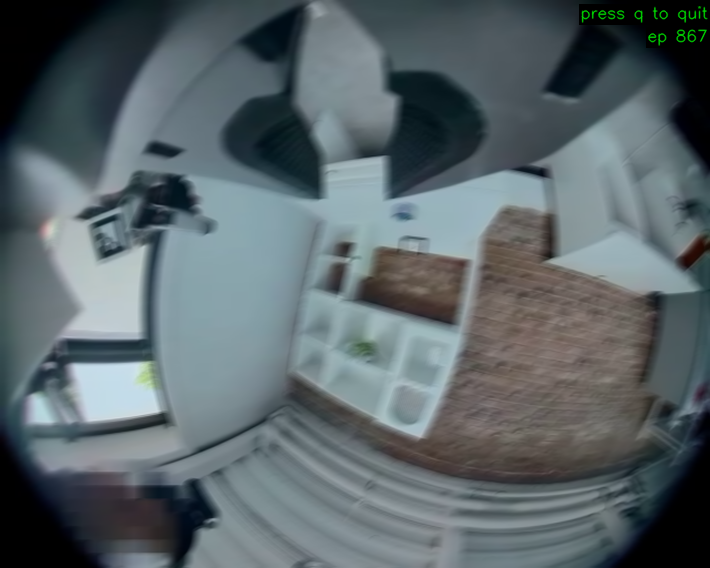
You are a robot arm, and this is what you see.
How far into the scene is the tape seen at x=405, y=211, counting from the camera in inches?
about 25.9 inches
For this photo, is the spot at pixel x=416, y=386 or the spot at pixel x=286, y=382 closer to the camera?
the spot at pixel x=416, y=386
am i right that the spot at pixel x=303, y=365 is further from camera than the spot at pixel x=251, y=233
yes
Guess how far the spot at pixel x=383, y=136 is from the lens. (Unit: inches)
about 41.8 inches
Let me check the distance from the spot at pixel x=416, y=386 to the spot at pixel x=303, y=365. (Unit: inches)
about 35.5 inches
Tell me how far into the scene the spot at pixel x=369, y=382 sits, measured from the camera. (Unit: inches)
about 45.2 inches
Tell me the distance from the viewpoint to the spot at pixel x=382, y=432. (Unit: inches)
about 45.3 inches
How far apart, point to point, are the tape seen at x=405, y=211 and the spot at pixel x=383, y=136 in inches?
about 36.9 inches
